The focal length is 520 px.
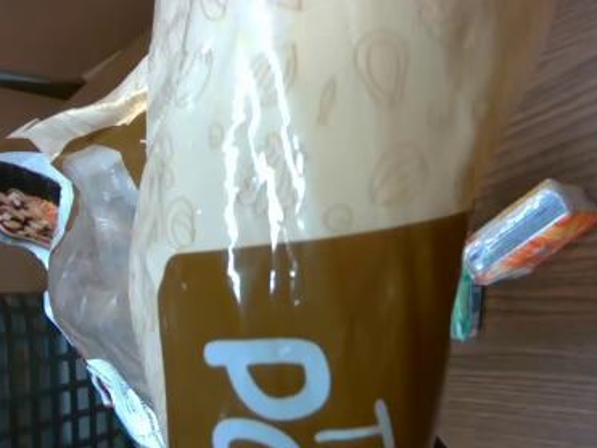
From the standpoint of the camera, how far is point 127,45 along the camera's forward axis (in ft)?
2.611

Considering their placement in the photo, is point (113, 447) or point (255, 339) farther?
point (113, 447)

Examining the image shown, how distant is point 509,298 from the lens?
35.9cm

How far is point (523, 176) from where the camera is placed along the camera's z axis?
0.352m

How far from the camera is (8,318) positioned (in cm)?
59.9

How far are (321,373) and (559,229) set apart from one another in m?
0.301

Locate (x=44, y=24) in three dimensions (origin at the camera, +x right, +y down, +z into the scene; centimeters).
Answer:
(-36.7, -28.7, 76.8)

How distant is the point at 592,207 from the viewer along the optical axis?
31.7cm

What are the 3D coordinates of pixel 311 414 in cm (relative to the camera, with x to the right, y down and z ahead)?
(0.2, 2.2, 6.0)

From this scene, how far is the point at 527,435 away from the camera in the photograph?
1.145 ft

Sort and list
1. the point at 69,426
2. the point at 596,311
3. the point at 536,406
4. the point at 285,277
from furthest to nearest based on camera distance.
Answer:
1. the point at 69,426
2. the point at 536,406
3. the point at 596,311
4. the point at 285,277

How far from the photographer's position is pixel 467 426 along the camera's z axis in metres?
0.381

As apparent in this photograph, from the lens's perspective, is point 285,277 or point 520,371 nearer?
point 285,277

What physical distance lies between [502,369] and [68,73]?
2.888 ft

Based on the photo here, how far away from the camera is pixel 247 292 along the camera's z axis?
0.061 meters

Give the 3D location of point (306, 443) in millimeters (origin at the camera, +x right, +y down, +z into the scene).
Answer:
(1, 26, 61)

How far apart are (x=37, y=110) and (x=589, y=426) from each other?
109.3 cm

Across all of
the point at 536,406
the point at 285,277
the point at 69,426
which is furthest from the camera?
the point at 69,426

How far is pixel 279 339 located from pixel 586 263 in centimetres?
32.0

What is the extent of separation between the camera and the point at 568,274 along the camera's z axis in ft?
1.081

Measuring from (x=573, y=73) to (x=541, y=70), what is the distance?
2.1 cm

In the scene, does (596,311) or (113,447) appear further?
(113,447)
